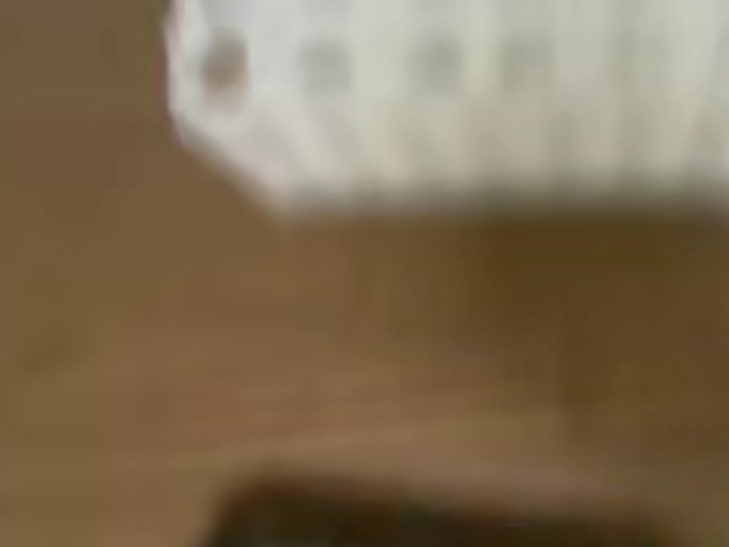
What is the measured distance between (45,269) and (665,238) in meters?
0.242

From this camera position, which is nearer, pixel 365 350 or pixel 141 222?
pixel 365 350

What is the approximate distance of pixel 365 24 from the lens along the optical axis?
0.253 meters

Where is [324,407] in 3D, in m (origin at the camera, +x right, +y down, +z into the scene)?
(-0.014, 0.050, 0.322)

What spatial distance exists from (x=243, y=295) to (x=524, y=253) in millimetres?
109

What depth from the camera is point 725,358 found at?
0.290 metres

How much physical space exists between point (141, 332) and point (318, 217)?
3.20 inches

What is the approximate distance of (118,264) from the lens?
35.6cm

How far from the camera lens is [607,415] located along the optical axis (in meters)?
0.295

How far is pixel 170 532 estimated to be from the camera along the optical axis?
0.326 metres

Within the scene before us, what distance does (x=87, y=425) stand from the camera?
0.344m

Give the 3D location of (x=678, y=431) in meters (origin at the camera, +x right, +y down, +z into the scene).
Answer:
(0.111, 0.056, 0.288)

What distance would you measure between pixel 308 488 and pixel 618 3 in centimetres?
19.6

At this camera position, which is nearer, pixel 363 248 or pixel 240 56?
pixel 240 56

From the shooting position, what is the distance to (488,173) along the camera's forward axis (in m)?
0.309

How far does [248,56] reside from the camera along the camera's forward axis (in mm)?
263

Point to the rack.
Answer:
(495,53)

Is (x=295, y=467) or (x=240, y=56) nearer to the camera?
(x=240, y=56)
